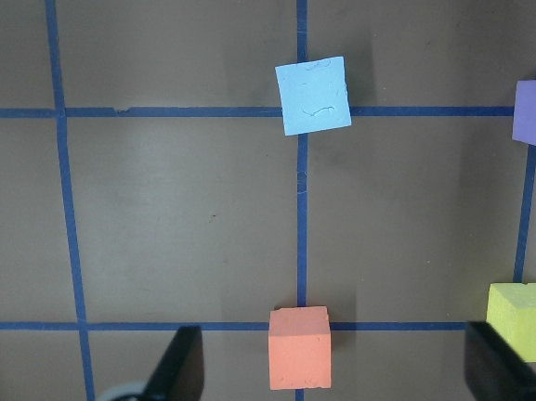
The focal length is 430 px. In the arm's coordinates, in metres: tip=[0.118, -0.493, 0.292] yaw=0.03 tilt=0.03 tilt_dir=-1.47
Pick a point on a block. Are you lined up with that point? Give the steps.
Block: pixel (298, 330)
Spot straight below the gripper: (310, 194)
Error right in the image ~ -0.016 m
Error up in the image ~ -0.129 m
Image right, in the arm's axes = (cos(yaw), sin(yaw)) = (cos(0.03), sin(0.03)) = (1.000, 0.030)
Image up, in the arm's axes = (-sin(yaw), cos(yaw)) = (-0.030, 1.000)
Move = error right * image right + error up * image up = -0.016 * (1.000, 0.030) + (-0.129) * (-0.030, 1.000) = (-0.012, -0.129) m
Target = tip + move = (0.118, -0.493) + (-0.012, -0.129) = (0.106, -0.622) m
Length of the move = sqrt((-0.012)**2 + (-0.129)**2) = 0.130 m
Lined up (within 0.02 m)? 0.130 >= 0.02, so no
